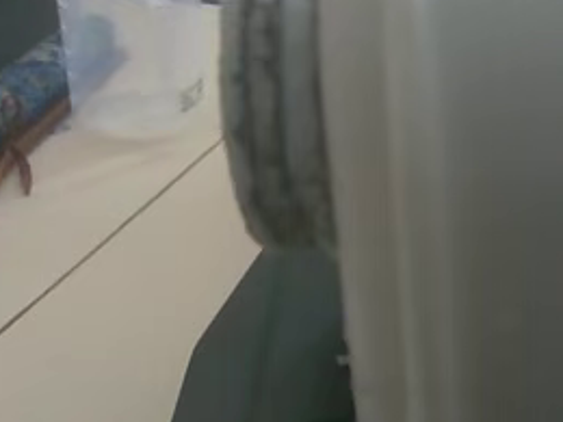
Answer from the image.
Q: I'm trying to tell which is farther from the camera, the spot at pixel 7,349 or the spot at pixel 483,241.
A: the spot at pixel 7,349
Q: How far from the camera would you say the spot at pixel 141,115 is? Roughly is fine.
A: 54 centimeters
Q: Work out how far the spot at pixel 7,349 is from the spot at pixel 483,241. Roughly is fine.
A: 35 centimeters
Q: Give me the range from the camera to the spot at pixel 494,128. Roughly is fine.
A: 6 centimeters
Q: Along the viewing direction, how far away is the spot at pixel 351,18? Roughly is fine.
A: 6 centimeters
Q: Give the depth of the spot at pixel 494,267 relative to the camera. Roughly is fine.
A: 6 centimeters
Q: how far away is the spot at pixel 555,364 from the camera in this shot
Roughly is fine.
A: 6 centimeters
